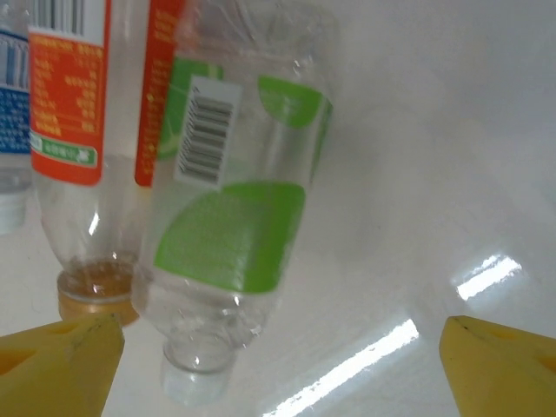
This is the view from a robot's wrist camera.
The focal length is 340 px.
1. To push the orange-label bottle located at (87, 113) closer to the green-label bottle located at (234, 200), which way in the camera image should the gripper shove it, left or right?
right
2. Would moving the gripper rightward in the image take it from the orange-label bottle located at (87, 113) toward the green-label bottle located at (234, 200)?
yes
